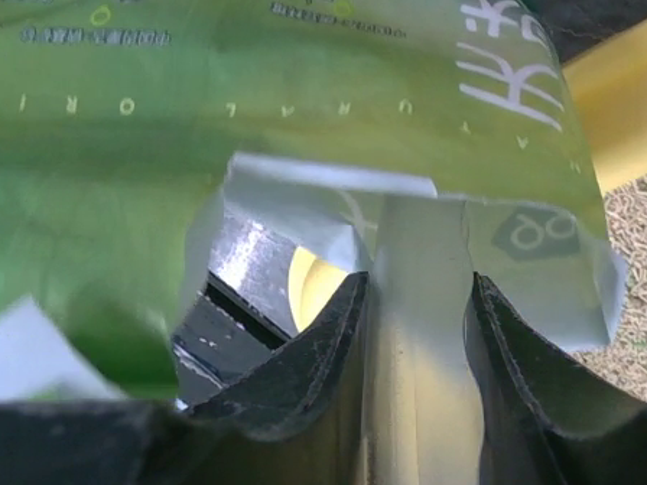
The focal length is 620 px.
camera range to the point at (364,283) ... 136 mm
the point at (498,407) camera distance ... 81 mm
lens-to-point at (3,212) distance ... 141 mm
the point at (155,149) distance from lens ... 146 mm
